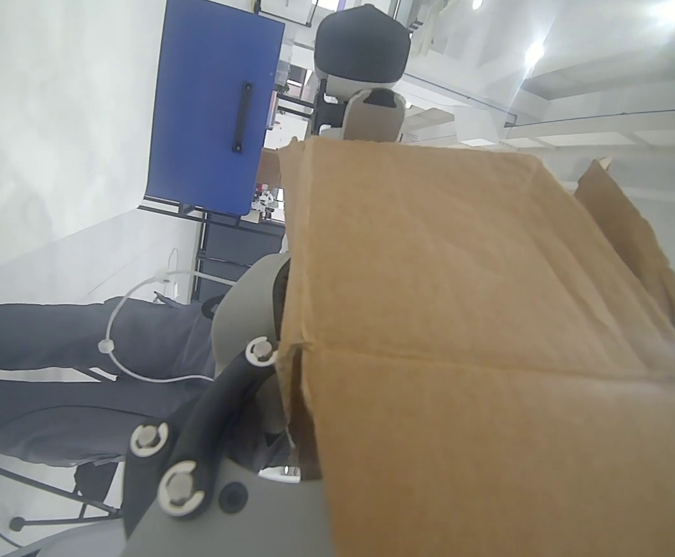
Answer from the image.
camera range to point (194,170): 0.64 m.
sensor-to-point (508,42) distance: 4.84 m.
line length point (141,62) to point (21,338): 0.77 m.
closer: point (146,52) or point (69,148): Point (69,148).
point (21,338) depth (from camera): 0.68 m.
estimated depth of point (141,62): 0.41 m.
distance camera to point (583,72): 4.22 m.
